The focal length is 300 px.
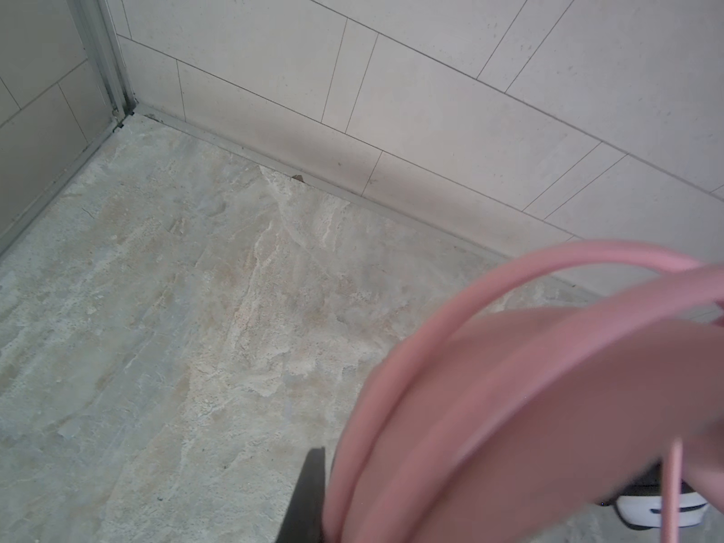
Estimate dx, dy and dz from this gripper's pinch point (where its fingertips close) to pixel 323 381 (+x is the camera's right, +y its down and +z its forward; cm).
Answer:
(-3.5, 6.6, 25.9)

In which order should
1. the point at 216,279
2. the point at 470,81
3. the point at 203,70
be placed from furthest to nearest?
the point at 203,70, the point at 470,81, the point at 216,279

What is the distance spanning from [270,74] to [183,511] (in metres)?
0.476

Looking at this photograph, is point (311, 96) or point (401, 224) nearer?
point (311, 96)

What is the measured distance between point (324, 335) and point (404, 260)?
0.573ft

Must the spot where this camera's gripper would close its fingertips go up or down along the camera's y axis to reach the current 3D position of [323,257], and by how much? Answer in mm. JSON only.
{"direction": "up", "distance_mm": 73}

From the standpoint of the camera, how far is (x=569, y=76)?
1.203 feet

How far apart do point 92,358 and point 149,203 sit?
0.625 feet

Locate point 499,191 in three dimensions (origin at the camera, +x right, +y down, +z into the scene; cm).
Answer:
(20.4, -11.0, 49.3)

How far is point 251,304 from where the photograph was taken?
0.359 m

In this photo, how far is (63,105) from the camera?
37.2 cm

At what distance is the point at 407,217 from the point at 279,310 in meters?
0.270

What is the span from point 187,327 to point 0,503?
19.2cm

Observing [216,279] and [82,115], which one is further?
[82,115]

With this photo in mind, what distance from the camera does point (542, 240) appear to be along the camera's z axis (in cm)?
55.2

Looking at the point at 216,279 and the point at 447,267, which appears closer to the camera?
the point at 216,279

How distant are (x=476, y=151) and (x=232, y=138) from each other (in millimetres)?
369

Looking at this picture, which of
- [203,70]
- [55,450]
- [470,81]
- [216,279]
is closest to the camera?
[55,450]

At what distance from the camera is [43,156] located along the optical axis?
0.361m

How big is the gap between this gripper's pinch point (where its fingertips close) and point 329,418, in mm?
263

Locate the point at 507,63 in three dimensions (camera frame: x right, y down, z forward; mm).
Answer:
(155, -211, 365)

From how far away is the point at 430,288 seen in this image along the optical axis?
0.469 meters

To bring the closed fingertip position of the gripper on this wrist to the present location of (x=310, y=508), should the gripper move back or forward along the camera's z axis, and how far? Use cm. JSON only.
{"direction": "back", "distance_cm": 2.5}

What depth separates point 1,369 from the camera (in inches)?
9.57

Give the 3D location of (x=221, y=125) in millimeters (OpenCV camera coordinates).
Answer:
(-227, -218, 474)

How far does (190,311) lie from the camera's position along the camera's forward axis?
0.329m

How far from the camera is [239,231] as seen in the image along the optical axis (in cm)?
39.8
